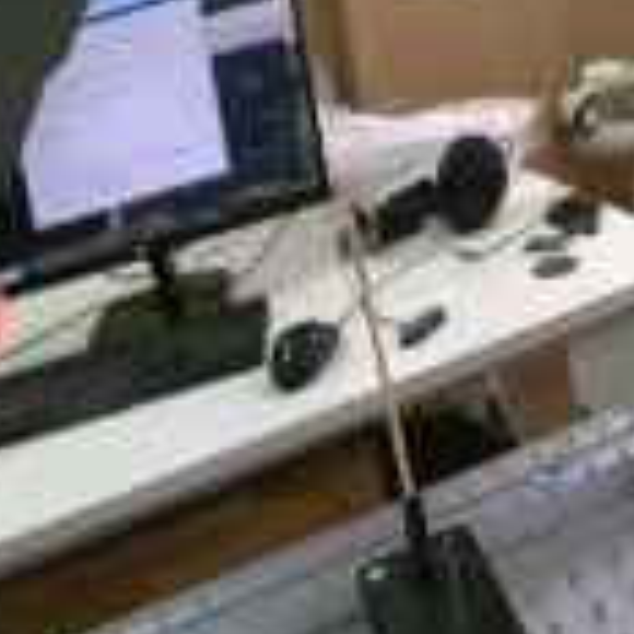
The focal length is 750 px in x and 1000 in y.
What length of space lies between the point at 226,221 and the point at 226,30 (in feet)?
0.660

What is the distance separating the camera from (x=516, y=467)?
486 millimetres

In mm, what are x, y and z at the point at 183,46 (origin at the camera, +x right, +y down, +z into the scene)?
(-184, -283, 1043)

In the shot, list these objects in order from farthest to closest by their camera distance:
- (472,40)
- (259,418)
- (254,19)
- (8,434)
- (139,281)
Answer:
(472,40) > (139,281) > (254,19) > (8,434) > (259,418)

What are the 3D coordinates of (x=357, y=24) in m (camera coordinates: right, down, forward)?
(0.141, -0.762, 2.538)

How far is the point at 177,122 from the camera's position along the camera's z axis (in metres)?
1.056

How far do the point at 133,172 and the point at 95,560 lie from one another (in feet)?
4.324

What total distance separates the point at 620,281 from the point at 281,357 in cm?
38.4

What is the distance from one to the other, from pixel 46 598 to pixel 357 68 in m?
1.539

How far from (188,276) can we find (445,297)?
44.7 centimetres

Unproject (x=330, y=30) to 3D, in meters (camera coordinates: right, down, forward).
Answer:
(0.050, -0.795, 2.707)

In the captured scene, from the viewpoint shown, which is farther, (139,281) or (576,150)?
(576,150)

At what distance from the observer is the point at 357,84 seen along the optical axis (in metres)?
2.581

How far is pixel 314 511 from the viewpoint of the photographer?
204.6cm

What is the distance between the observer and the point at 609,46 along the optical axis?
2753 millimetres

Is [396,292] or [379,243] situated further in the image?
[379,243]

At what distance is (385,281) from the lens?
100.3 centimetres

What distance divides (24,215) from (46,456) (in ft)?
1.072

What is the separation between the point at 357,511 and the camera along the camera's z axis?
198.2 cm

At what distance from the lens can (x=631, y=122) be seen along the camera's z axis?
2.596 meters

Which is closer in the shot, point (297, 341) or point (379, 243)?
point (297, 341)

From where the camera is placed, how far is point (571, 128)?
2528 mm

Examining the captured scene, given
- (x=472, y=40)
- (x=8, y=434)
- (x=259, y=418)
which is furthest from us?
(x=472, y=40)
